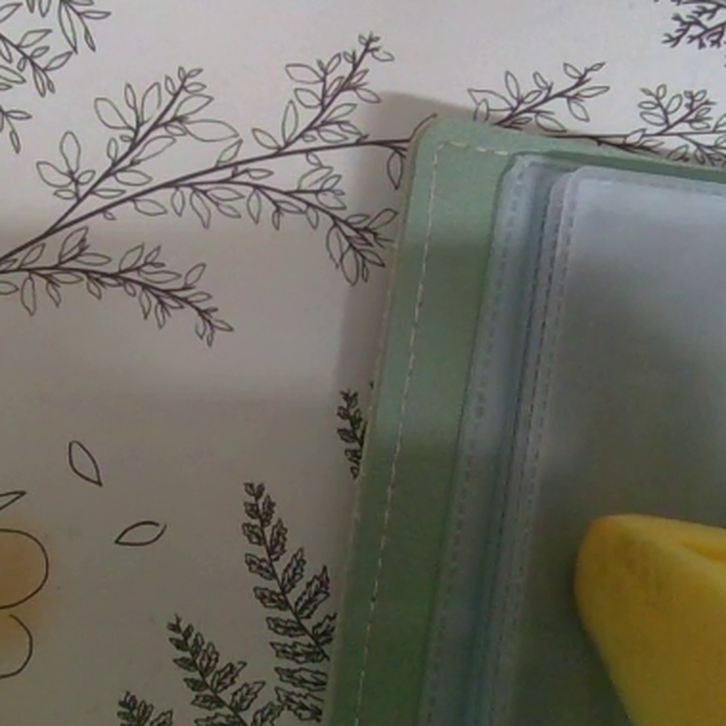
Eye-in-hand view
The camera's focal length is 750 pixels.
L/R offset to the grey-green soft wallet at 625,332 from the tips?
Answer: 1.8 inches right
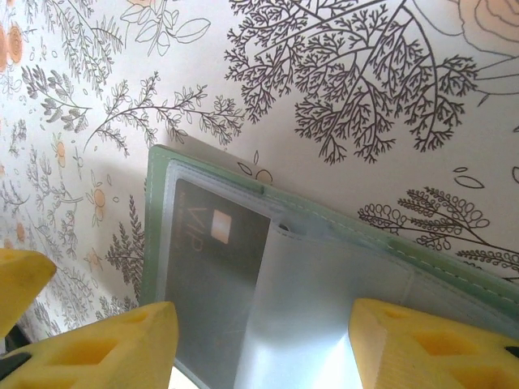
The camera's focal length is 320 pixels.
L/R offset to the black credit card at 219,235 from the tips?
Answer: 0.7 inches left
